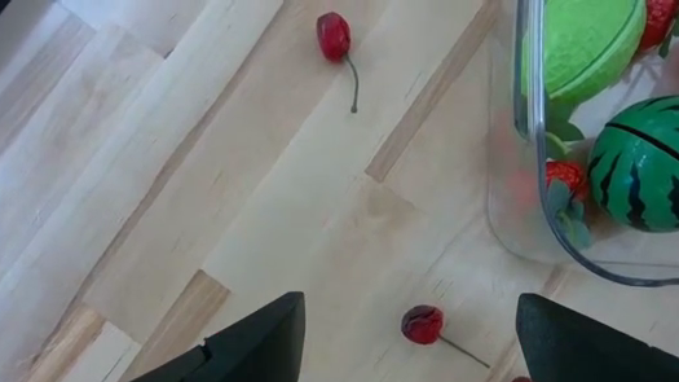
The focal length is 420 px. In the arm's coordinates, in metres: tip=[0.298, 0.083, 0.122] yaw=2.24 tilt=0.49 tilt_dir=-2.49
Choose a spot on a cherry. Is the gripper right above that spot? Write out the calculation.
Cherry: pixel (422, 324)
Where the gripper would land: (393, 305)
Error right in the picture ~ 0.013 m
Error up in the picture ~ -0.009 m
Picture right, in the arm's axes = (cos(yaw), sin(yaw)) = (cos(2.24), sin(2.24)) = (-0.620, 0.784)
Picture up, in the arm's axes = (-sin(yaw), cos(yaw)) = (-0.784, -0.620)
Move = error right * picture right + error up * picture up = 0.013 * (-0.620, 0.784) + (-0.009) * (-0.784, -0.620) = (-0.001, 0.016) m
Target = tip + move = (0.298, 0.083) + (-0.001, 0.016) = (0.297, 0.099) m
Length of the move = sqrt((-0.001)**2 + 0.016**2) = 0.016 m
Lined up (within 0.02 m)? 0.016 < 0.02, so yes
